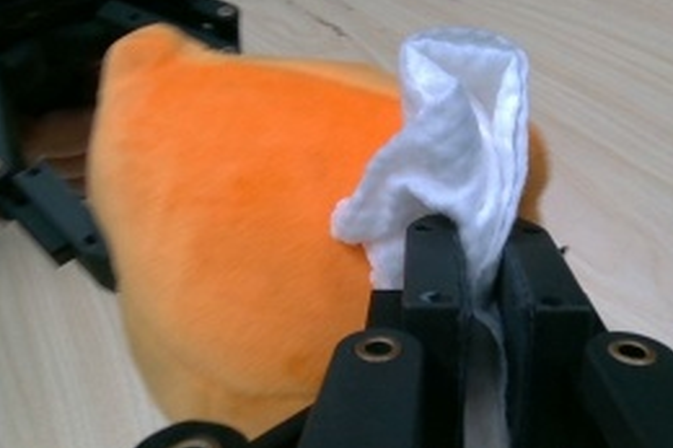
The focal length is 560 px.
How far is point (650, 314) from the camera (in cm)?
21.2
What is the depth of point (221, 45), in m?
0.198
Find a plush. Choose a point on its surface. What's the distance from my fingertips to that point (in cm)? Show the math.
Where the fingertips would meet: at (460, 250), depth ≈ 11.2 cm
Plush: at (236, 143), depth ≈ 12.4 cm
Forward = object depth - fingertip depth = 12.4 - 11.2 = 1.2 cm
Right of the fingertips ≈ -4.8 cm
Down from the fingertips ≈ -2.3 cm
Straight-line distance = √(forward² + right² + down²) = √(1.2² + (-4.8)² + (-2.3)²) = 5.5 cm
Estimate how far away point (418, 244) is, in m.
0.092
